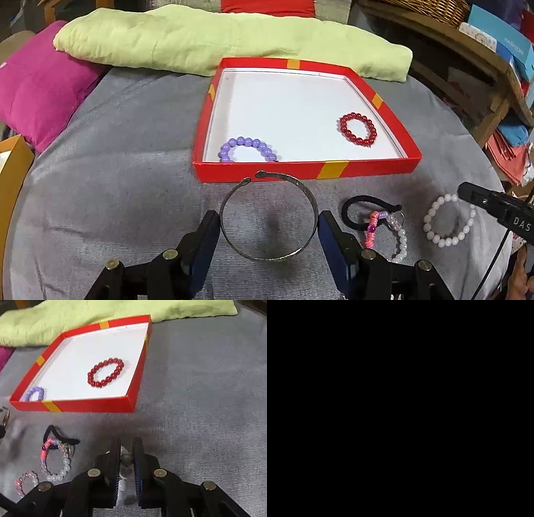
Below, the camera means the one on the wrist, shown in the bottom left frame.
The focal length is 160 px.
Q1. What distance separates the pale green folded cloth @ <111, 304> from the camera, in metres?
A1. approximately 0.380 metres

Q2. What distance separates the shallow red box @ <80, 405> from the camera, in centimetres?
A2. approximately 20.8 centimetres

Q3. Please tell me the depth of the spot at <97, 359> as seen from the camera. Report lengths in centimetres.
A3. approximately 30.0 centimetres

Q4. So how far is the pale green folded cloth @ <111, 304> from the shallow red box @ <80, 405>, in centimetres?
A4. approximately 33.4 centimetres

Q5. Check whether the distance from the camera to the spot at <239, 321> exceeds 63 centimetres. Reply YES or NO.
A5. NO

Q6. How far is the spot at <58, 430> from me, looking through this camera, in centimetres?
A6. approximately 21.3 centimetres

